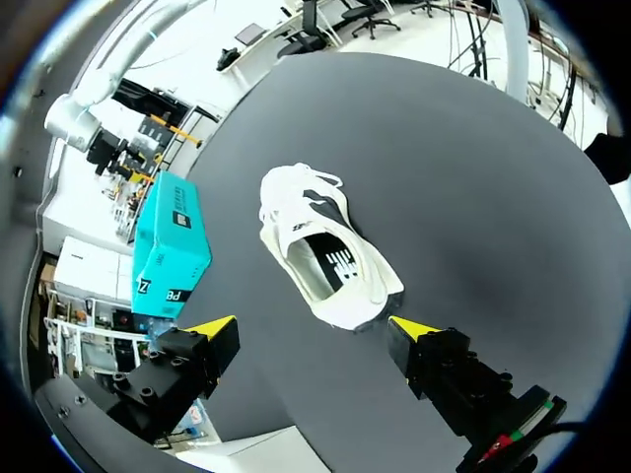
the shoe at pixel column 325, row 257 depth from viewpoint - 24.7 cm
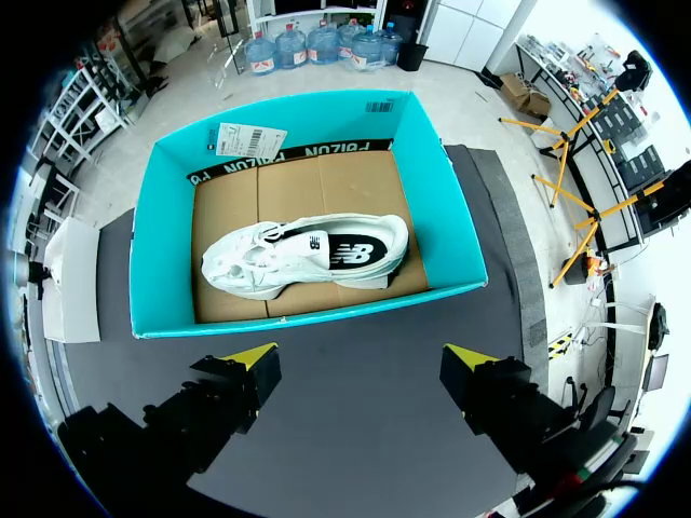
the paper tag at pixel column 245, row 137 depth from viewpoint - 27.5 cm
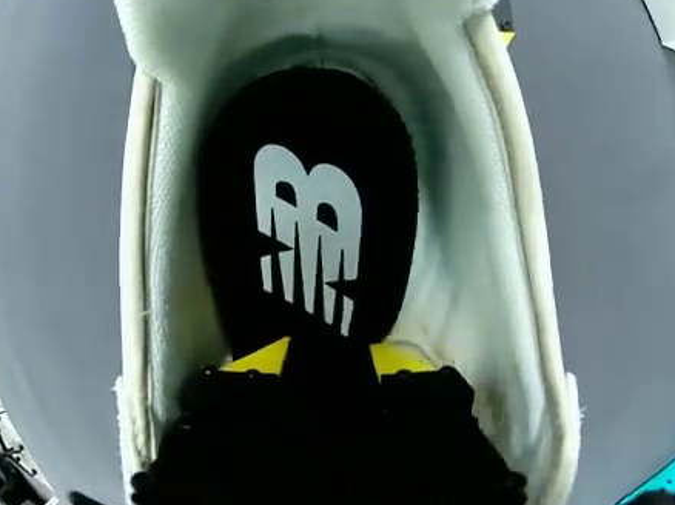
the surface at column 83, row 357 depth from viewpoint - 15.6 cm
